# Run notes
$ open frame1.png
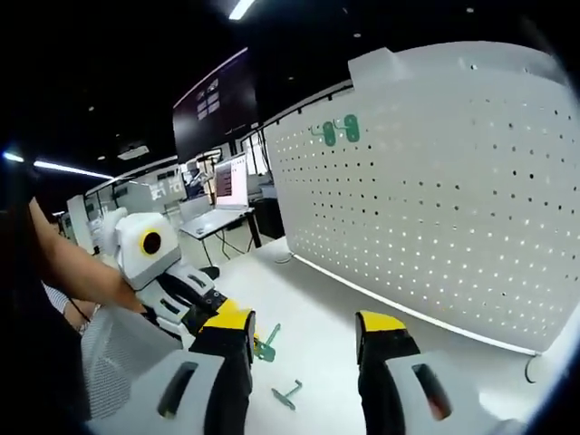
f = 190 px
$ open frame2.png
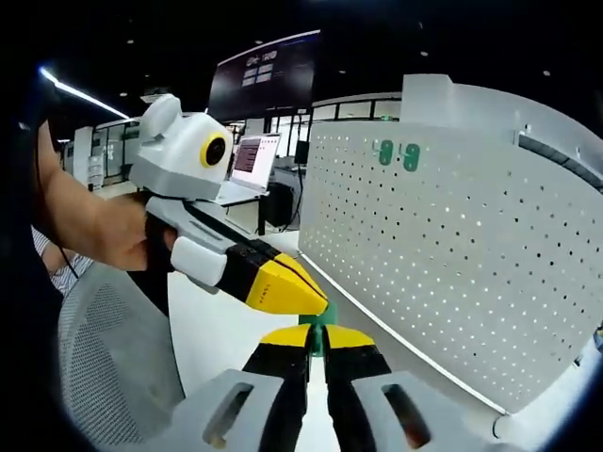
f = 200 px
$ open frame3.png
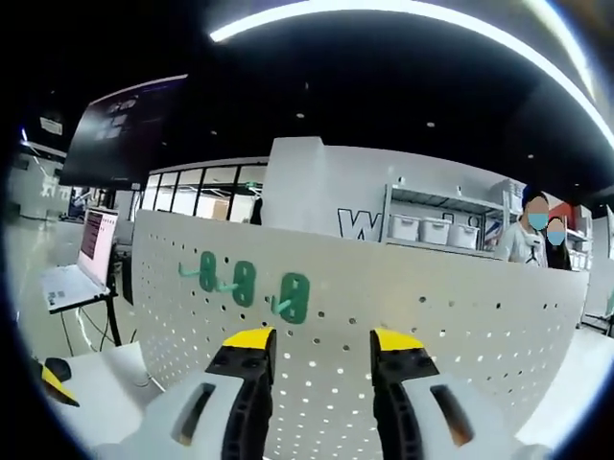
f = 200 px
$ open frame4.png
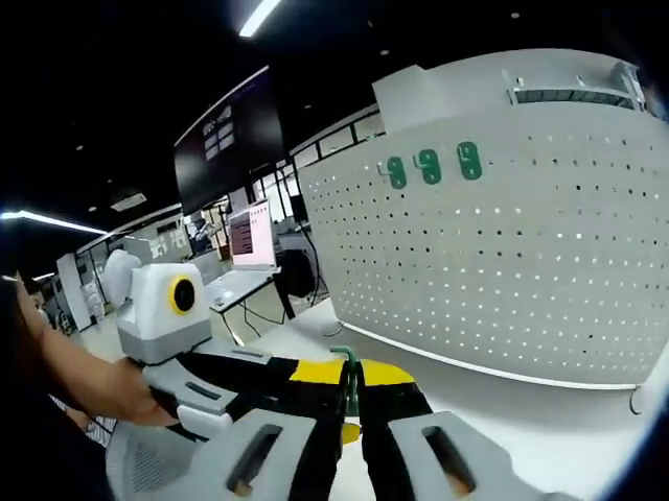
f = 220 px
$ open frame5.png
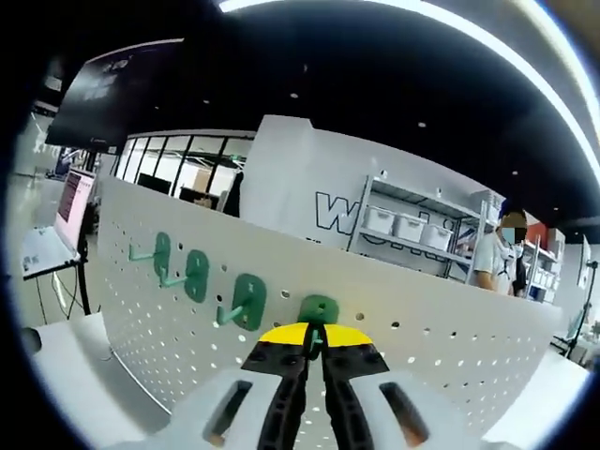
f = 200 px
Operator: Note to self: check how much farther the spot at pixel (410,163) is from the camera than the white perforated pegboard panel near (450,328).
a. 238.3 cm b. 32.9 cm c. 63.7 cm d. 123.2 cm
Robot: a
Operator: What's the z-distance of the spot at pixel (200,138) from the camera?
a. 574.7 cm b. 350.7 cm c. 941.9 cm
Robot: b
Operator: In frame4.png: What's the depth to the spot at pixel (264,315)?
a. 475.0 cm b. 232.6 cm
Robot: b
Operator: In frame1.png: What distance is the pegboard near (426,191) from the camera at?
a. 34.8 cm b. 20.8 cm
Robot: b
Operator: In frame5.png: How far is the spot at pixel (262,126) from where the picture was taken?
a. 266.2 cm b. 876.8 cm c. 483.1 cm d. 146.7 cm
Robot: a
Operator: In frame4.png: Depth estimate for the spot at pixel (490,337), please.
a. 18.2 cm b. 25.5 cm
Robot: b
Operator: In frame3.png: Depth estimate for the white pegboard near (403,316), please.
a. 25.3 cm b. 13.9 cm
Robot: b
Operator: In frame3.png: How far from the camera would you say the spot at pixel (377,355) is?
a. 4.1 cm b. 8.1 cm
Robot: b
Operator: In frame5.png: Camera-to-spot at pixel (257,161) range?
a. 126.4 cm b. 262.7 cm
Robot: b
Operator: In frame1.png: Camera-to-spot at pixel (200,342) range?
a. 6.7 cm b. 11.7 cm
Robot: a
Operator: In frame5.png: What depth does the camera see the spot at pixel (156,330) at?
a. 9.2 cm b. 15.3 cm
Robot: b
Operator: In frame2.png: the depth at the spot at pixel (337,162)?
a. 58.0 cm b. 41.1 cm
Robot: b
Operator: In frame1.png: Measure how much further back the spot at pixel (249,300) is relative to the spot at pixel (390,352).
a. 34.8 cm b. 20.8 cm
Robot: a
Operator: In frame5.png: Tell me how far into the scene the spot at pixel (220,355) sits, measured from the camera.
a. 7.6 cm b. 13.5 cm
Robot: b
